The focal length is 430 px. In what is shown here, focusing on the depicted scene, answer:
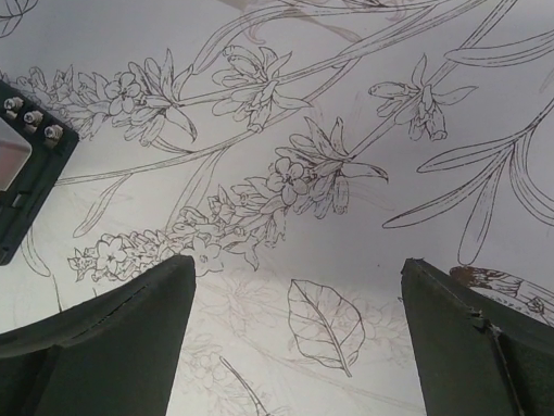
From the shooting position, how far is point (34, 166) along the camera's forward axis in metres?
0.23

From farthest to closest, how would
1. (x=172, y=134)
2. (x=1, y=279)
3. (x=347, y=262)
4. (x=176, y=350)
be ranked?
1. (x=1, y=279)
2. (x=172, y=134)
3. (x=347, y=262)
4. (x=176, y=350)

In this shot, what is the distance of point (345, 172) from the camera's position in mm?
197

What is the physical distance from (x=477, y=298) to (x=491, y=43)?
0.436ft

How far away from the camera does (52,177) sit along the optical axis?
0.770 feet

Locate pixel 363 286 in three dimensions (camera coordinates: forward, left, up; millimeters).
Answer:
(192, -39, -36)

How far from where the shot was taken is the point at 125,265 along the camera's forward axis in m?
0.22

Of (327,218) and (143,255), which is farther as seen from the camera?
(143,255)

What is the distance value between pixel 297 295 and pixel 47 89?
17.8 cm

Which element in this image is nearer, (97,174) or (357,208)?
(357,208)

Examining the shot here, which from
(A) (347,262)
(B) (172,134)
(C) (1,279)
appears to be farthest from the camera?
(C) (1,279)

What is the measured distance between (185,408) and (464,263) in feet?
0.49

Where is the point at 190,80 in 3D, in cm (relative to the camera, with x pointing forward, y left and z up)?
(22.0, 4.4, 6.4)

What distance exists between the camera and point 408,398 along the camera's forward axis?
7.25 inches

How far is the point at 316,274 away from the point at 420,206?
57mm

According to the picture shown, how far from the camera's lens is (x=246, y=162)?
210 mm

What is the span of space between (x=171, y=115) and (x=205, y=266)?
3.11 inches

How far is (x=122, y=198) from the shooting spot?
22.7 cm

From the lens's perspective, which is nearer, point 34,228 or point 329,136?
point 329,136

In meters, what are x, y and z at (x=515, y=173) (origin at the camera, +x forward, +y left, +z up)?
(0.178, -0.103, 0.015)

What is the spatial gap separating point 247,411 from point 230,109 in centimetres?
14.7

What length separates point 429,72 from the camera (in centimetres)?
19.0

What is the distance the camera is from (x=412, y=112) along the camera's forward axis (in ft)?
0.63
